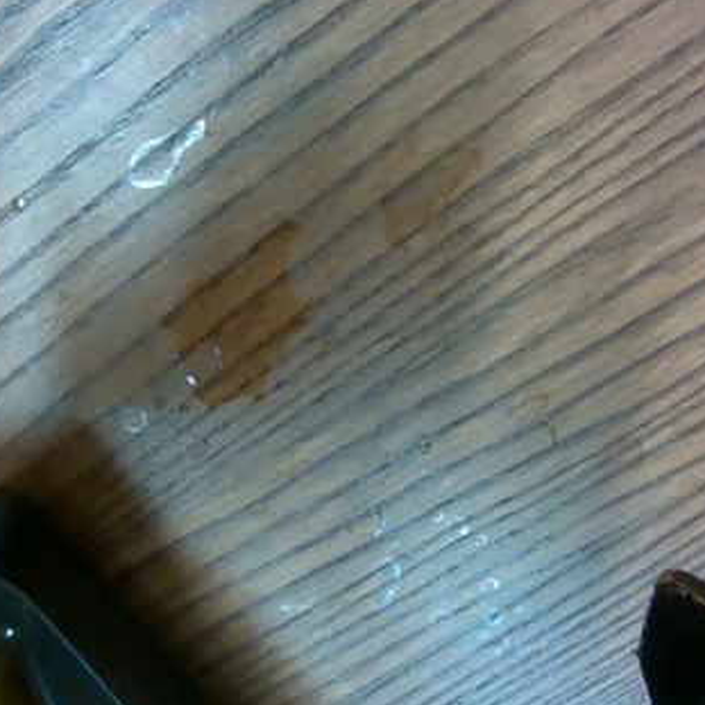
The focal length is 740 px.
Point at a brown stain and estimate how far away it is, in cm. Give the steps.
Pixel: (241, 309)
Edge pixels: (219, 273), (280, 357)
Size in pixels = sqrt((280 - 219)^2 + (357 - 273)^2) = 104 px
Real size ≈ 2.5 cm
Distance = focal length * real size / size in pixels = 740 * 2.5 / 104 = 17.8 cm
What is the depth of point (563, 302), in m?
0.178
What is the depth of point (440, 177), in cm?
16.9
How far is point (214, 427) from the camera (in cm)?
18.1
